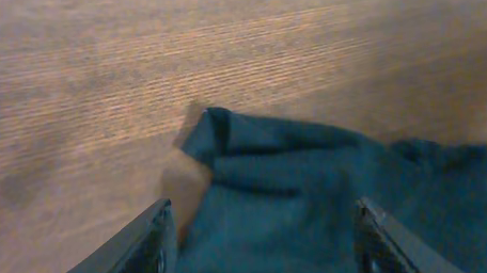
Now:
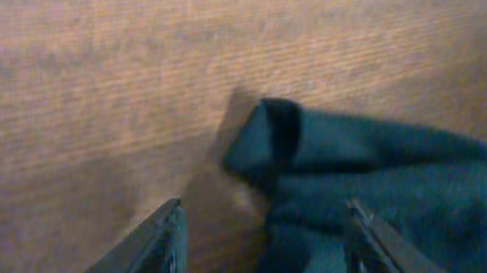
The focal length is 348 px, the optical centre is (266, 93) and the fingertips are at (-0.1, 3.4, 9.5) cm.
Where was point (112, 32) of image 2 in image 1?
[110, 66]
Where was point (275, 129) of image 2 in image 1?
[215, 127]
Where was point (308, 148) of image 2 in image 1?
[235, 140]
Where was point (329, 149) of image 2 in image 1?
[250, 140]
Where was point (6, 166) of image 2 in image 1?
[47, 152]
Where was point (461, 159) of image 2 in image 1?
[341, 146]
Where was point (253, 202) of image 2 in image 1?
[202, 174]
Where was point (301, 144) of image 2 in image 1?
[231, 137]
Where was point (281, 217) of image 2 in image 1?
[220, 183]
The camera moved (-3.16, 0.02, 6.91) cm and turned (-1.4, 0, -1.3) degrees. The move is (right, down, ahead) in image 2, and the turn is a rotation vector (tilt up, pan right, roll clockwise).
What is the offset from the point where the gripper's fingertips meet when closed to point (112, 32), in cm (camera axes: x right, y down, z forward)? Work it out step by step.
Same point in image 1: (110, 66)
Lens distortion: small
With the camera's turn undone = (110, 66) rotated by (1.4, 0, 1.3) degrees = (110, 54)
Shift in y = 54 - 32 = 22 px
Pixels from centre = 54 - 93 = -39 px
Depth = (focal length * move down - pixels from centre * move ahead) / shift = (348 * 0.02 - (-39) * 6.91) / 22 = (6.96 - (-269.49)) / 22 = 276.45 / 22 = 12.6 cm
Right of the camera = (x - centre x) * depth / focal length = (112 - 266) * 12.6 / 348 = -5.6 cm
Down from the camera = (y - centre y) * depth / focal length = (32 - 93) * 12.6 / 348 = -2.2 cm
From the fingertips = (right, down, depth) - fingertips = (-5.6, -2.2, 12.6) - (-0.1, 3.4, 9.5) = (-5.5, -5.6, 3.1) cm
Between the fingers? no
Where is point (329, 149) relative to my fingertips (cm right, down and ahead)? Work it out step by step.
Same point in image 1: (250, 140)
Lens distortion: small
With the camera's turn undone = (250, 140) rotated by (1.4, 0, 1.3) degrees = (249, 131)
Shift in x = 249 - 329 = -80 px
Pixels from centre = 249 - 266 = -17 px
Depth = (focal length * move right - pixels from centre * move ahead) / shift = (348 * (-3.16) - (-17) * 6.91) / (-80) = (-1099.68 - (-117.47)) / (-80) = -982.21 / (-80) = 12.3 cm
Right of the camera = (x - centre x) * depth / focal length = (329 - 266) * 12.3 / 348 = 2.2 cm
Down from the camera = (y - centre y) * depth / focal length = (149 - 93) * 12.3 / 348 = 2.0 cm
From the fingertips = (right, down, depth) - fingertips = (2.2, 2.0, 12.3) - (-0.1, 3.4, 9.5) = (2.3, -1.4, 2.8) cm
Between the fingers? no
